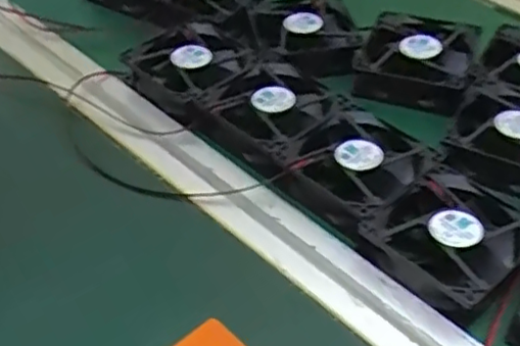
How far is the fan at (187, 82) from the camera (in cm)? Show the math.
Edges: (145, 97), (228, 37)
Physical span ≈ 7.9 cm
Span in pixels = √((228 - 145)² + (97 - 37)²) = 102 px
Focal length ≈ 660 px
Distance = focal length × physical span / span in pixels = 660 × 7.9 / 102 = 51.1 cm
